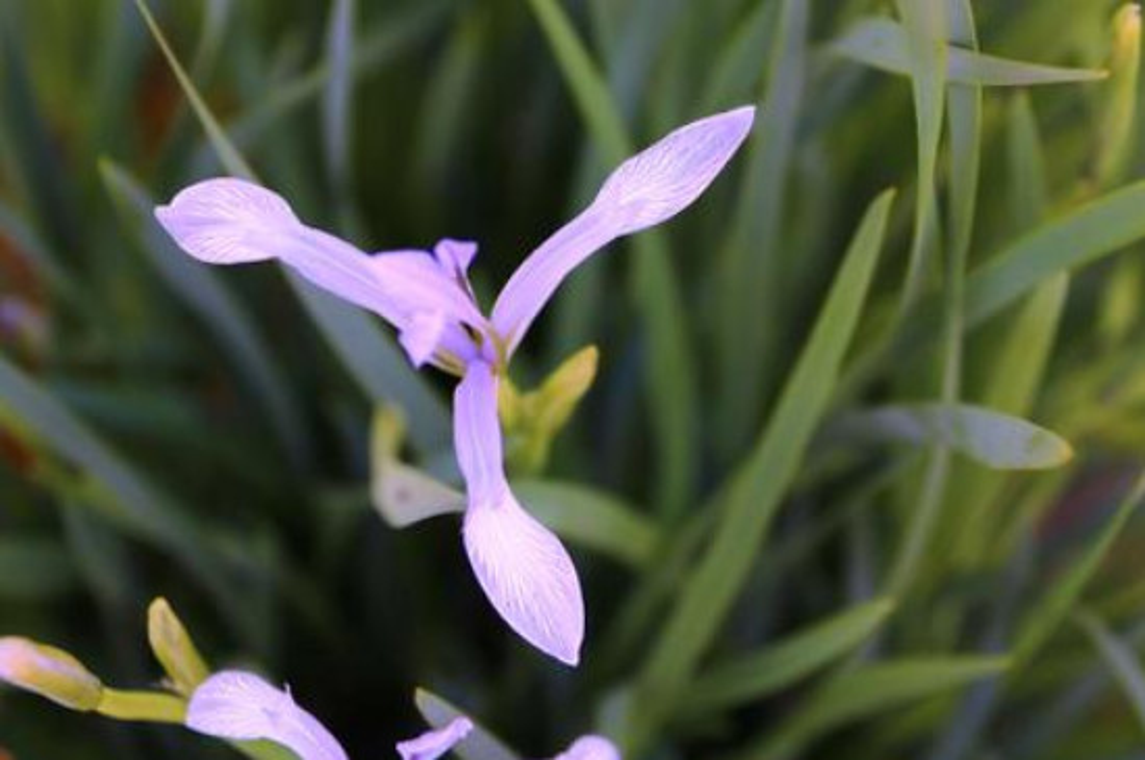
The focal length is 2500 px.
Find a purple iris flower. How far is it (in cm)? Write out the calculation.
Location: (473, 336)
Edges: (244, 182), (577, 661)
Size in the image = √((577 - 244)² + (661 - 182)²) = 583 px
Actual size ≈ 6.7 cm
Depth = focal length × actual size / size in the image = 2500 × 6.7 / 583 = 28.7 cm
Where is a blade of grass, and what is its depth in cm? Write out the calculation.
Location: (758, 488)
Edges: (629, 750), (892, 196)
Size in the image = √((892 - 629)² + (750 - 196)²) = 613 px
Actual size ≈ 8.7 cm
Depth = focal length × actual size / size in the image = 2500 × 8.7 / 613 = 35.5 cm
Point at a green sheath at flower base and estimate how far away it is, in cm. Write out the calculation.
Location: (544, 411)
Edges: (509, 461), (592, 346)
Size in the image = √((592 - 509)² + (461 - 346)²) = 142 px
Actual size ≈ 1.8 cm
Depth = focal length × actual size / size in the image = 2500 × 1.8 / 142 = 31.7 cm
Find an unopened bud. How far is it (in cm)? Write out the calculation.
Location: (175, 648)
Edges: (153, 602), (194, 690)
Size in the image = √((194 - 153)² + (690 - 602)²) = 97 px
Actual size ≈ 1.2 cm
Depth = focal length × actual size / size in the image = 2500 × 1.2 / 97 = 30.9 cm
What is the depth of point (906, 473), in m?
0.396
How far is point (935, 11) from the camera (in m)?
0.313
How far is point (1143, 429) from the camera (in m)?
0.430
